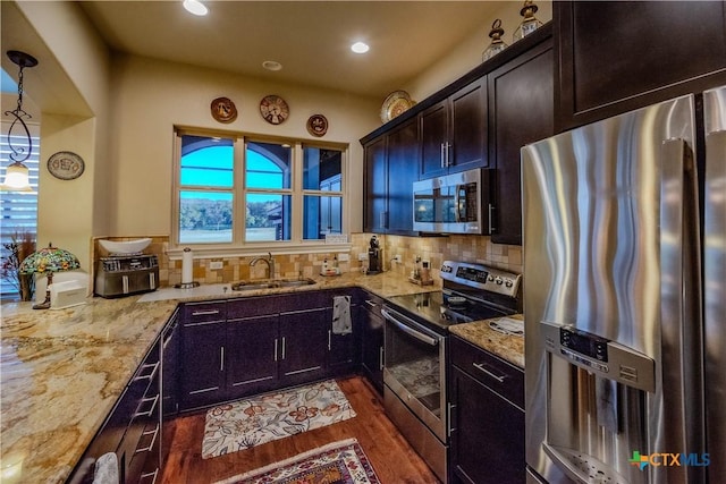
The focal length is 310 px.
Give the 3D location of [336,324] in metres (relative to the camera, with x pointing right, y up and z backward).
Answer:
(-0.24, -0.74, -2.78)

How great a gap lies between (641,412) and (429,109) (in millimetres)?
2206

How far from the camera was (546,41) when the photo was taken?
1.53 m

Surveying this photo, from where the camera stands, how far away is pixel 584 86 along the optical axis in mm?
1042

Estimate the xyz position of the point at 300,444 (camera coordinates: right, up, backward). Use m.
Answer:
(-0.42, -1.36, -2.06)

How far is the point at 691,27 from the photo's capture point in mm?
785

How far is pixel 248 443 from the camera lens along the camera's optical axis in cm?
207

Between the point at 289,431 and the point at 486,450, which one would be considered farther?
the point at 289,431

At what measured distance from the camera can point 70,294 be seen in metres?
1.98

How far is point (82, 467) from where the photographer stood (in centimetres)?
82

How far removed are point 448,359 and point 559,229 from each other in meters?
0.99

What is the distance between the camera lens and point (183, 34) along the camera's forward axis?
2.40 m

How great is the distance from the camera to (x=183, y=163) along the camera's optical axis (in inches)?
118

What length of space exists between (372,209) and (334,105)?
1.24 meters

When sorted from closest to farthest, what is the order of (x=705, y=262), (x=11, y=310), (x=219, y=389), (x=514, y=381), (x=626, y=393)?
(x=705, y=262) → (x=626, y=393) → (x=514, y=381) → (x=11, y=310) → (x=219, y=389)

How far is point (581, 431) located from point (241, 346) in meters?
2.30

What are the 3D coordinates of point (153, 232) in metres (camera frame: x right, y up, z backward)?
(-1.88, 0.08, -2.78)

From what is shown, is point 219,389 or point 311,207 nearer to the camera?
point 219,389

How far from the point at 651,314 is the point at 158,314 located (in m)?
2.33

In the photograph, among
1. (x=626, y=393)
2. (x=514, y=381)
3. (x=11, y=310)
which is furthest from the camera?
(x=11, y=310)

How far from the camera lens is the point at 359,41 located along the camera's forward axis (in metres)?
2.50

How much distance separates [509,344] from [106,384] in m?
1.60
